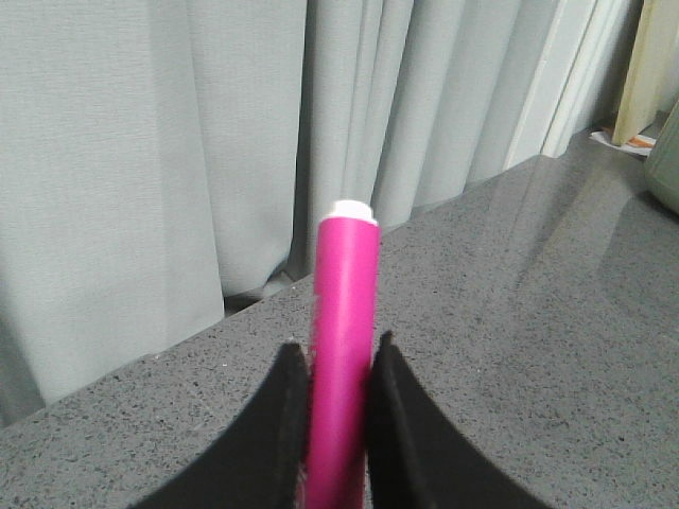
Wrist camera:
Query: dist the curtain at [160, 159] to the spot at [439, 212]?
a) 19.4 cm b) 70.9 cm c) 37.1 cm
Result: c) 37.1 cm
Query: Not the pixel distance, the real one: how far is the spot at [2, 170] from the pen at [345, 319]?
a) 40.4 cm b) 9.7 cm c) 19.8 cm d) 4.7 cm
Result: c) 19.8 cm
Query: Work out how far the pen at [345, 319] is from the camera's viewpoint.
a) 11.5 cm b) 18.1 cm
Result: a) 11.5 cm
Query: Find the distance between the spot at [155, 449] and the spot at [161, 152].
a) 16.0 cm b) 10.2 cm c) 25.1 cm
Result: a) 16.0 cm
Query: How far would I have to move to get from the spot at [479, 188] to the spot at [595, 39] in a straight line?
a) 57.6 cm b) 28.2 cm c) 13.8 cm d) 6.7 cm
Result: b) 28.2 cm
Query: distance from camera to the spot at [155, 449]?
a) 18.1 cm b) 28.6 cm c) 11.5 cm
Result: b) 28.6 cm
